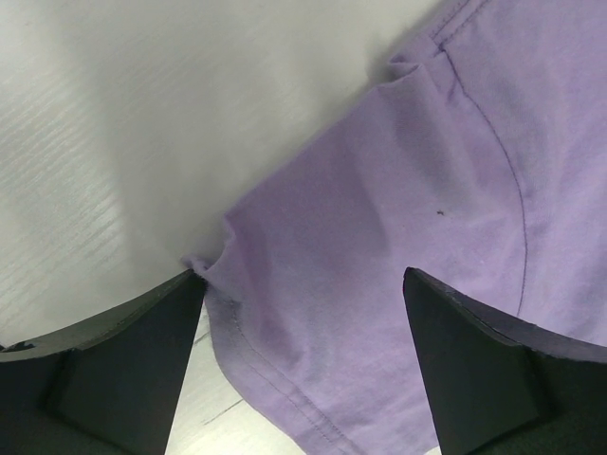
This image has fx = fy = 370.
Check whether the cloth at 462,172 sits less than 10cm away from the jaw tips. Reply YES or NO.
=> YES
